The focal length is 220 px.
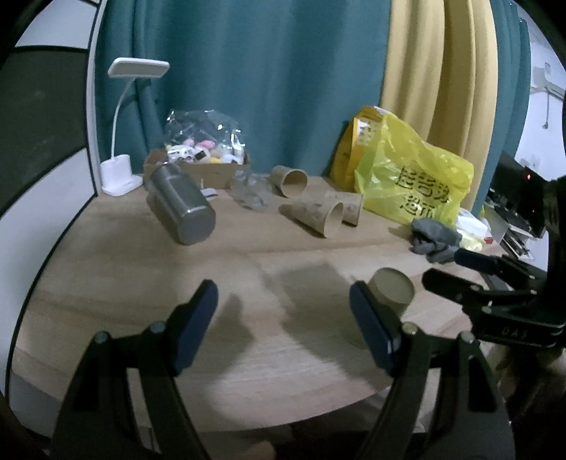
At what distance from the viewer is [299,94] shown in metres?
0.518

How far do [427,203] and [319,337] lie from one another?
448mm

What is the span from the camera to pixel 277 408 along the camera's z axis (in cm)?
15.6

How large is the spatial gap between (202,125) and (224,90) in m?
0.117

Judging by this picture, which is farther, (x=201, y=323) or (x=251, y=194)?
(x=251, y=194)

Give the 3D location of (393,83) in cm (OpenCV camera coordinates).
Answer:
(37.5, -49.8, 53.5)

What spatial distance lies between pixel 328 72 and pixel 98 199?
68.7cm

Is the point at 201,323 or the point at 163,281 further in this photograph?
the point at 163,281

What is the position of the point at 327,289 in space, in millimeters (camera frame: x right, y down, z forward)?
(65, 83, 298)

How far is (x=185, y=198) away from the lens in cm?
30.3

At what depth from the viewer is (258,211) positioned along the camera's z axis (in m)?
0.446

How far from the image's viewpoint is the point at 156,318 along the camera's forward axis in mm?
211

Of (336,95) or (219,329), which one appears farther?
(336,95)

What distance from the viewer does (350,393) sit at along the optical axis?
17.4cm

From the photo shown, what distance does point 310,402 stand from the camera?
6.45 inches

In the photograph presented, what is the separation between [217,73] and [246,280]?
0.499 meters

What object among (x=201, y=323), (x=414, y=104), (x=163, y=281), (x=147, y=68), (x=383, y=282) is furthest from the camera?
(x=414, y=104)

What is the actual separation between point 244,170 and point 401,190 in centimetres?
38.8

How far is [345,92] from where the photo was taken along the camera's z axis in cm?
52.0

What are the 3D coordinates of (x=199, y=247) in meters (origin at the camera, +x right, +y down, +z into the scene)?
(-0.131, 0.025, 0.329)

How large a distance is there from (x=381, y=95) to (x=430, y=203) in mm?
403

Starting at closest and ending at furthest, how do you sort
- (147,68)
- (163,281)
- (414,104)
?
(163,281) → (147,68) → (414,104)

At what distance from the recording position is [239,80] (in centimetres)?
46.2
